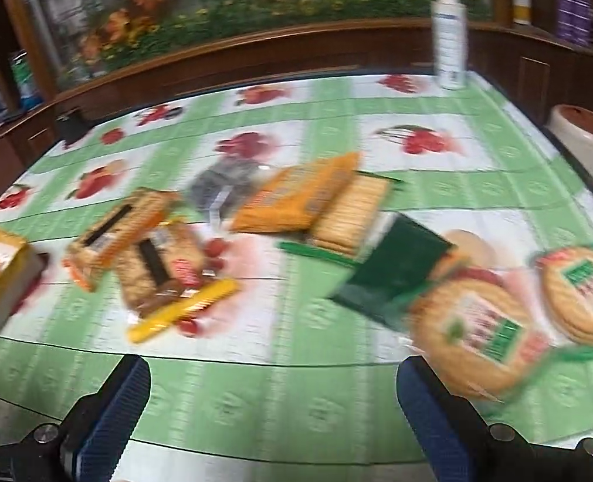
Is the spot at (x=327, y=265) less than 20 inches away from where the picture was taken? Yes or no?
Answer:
Yes.
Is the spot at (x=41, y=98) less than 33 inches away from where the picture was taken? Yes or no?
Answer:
No.
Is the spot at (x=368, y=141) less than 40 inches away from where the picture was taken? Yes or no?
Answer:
Yes.
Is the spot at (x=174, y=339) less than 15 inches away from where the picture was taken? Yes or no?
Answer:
Yes.
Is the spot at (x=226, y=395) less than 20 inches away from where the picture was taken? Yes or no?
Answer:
Yes.
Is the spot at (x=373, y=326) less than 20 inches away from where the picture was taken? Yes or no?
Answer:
Yes.
